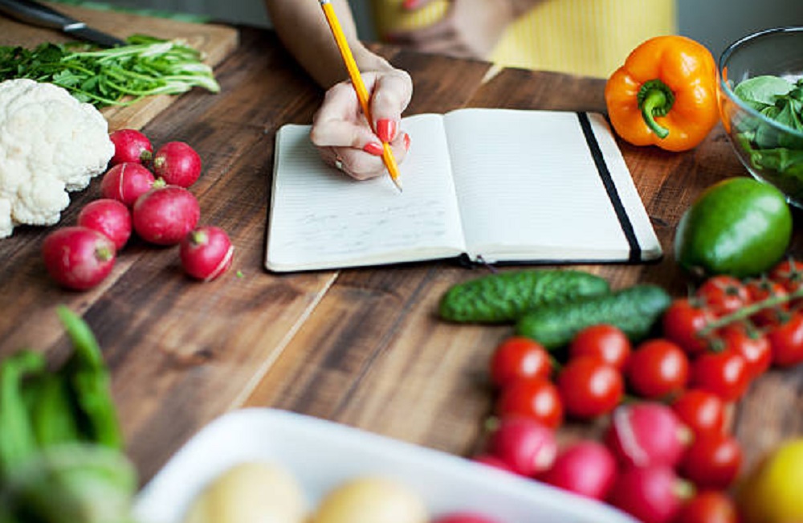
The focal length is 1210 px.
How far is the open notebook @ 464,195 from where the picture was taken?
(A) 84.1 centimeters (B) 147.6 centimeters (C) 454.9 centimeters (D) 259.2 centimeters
(A) 84.1 centimeters
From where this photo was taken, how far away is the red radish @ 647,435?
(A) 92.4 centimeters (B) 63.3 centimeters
(B) 63.3 centimeters
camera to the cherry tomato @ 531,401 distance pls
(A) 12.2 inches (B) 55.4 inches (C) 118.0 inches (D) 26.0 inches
(D) 26.0 inches
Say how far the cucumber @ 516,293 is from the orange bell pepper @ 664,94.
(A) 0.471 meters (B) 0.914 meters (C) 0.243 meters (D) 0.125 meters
(C) 0.243 meters
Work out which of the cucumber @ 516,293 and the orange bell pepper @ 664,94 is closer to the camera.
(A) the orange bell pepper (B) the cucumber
(B) the cucumber
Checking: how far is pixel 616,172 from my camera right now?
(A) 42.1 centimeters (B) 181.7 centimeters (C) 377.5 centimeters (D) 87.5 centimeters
(D) 87.5 centimeters
